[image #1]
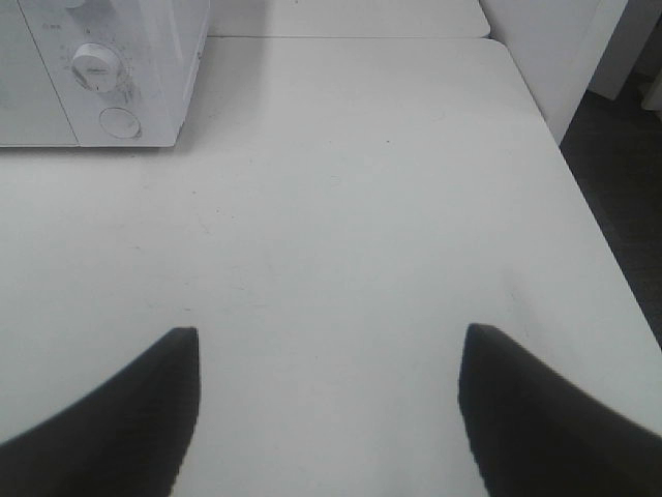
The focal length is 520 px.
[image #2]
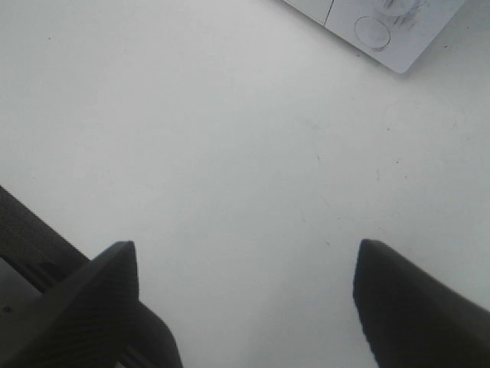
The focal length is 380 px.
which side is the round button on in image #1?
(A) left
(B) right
(A)
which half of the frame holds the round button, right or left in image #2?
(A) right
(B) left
(A)
